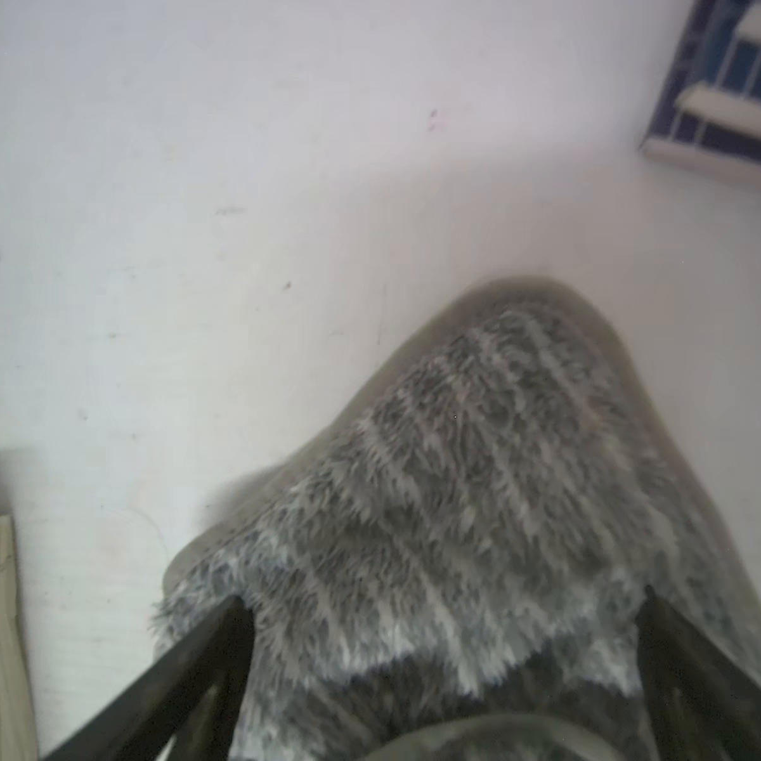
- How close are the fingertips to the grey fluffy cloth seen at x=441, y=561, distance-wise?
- I estimate 1.3 centimetres.
